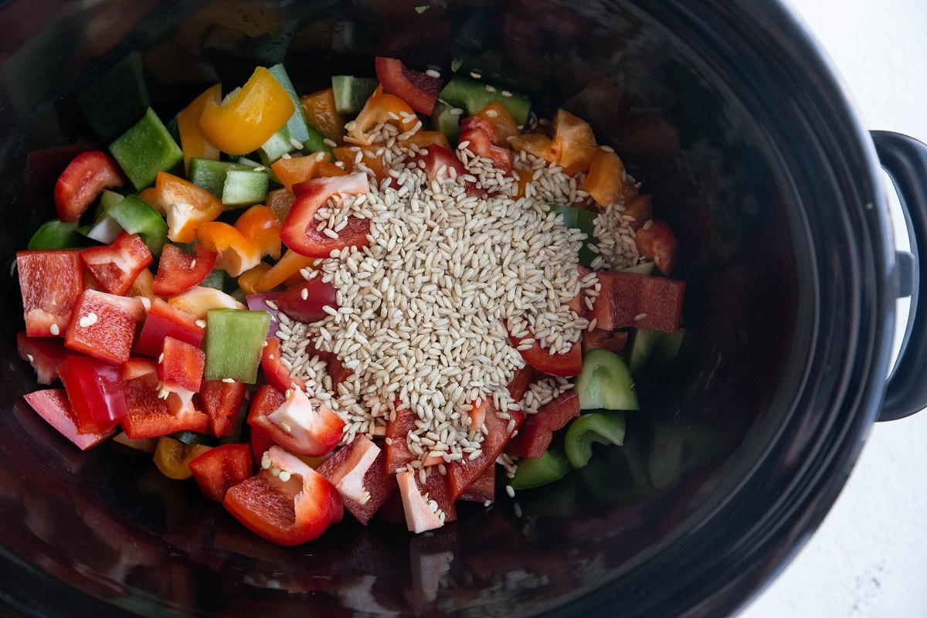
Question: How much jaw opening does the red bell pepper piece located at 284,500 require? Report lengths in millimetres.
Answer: Something like 31 mm.

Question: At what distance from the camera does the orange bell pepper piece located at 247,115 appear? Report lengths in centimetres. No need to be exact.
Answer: It's about 35 cm away.

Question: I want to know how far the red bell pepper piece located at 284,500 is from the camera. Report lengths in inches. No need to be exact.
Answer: 13 in or so.

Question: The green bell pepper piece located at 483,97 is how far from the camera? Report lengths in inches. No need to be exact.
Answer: That's 15 in.

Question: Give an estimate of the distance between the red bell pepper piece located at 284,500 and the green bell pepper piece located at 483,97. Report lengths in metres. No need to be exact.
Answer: 0.17 m

